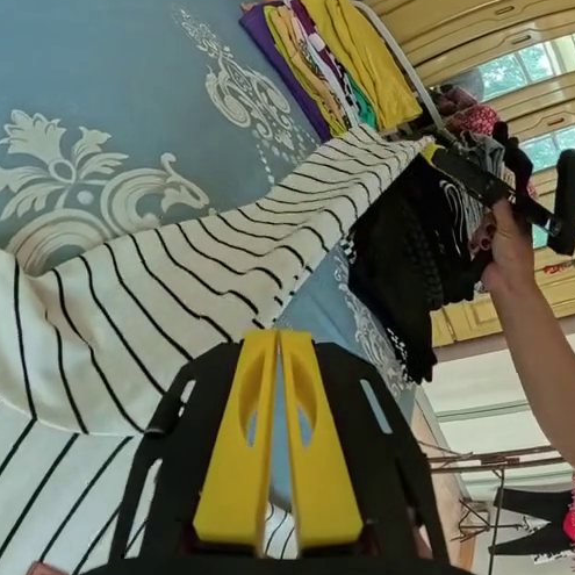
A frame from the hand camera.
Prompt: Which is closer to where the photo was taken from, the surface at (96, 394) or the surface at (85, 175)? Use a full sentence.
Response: Out of the surface at (96, 394) and the surface at (85, 175), closest to the camera is the surface at (96, 394).

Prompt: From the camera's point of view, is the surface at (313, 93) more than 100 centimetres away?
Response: no

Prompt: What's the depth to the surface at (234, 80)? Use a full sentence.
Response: The distance between the lens and the surface at (234, 80) is 42.5 centimetres.

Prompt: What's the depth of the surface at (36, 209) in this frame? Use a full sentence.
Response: From the look of it, the surface at (36, 209) is 17.5 centimetres from the camera.

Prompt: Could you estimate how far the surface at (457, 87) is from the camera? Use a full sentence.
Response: From where the picture was taken, the surface at (457, 87) is about 117.4 centimetres away.

